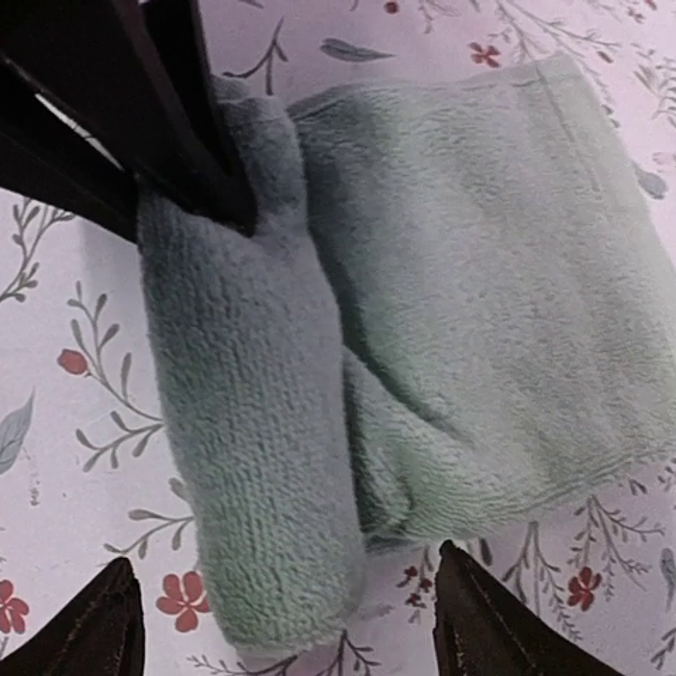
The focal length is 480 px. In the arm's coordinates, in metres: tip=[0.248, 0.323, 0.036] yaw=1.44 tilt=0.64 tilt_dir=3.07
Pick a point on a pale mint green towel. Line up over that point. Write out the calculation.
Pale mint green towel: at (516, 358)
Where the gripper would land: (288, 580)
Error right in the picture ≈ 0.064 m
Error up in the picture ≈ 0.050 m
Picture right, in the arm's axes = (cos(yaw), sin(yaw)) = (cos(1.44), sin(1.44)) = (0.130, 0.991)
Picture up, in the arm's axes = (-sin(yaw), cos(yaw)) = (-0.991, 0.130)
Move = error right × picture right + error up × picture up = 0.064 × (0.130, 0.991) + 0.050 × (-0.991, 0.130) = (-0.041, 0.070) m
New position = tip + move = (0.248, 0.323) + (-0.041, 0.070) = (0.207, 0.393) m
Length of the move = √((-0.041)² + 0.070²) = 0.081 m
Lined up before the move (within 0.02 m)? 0.081 ≥ 0.02, so no
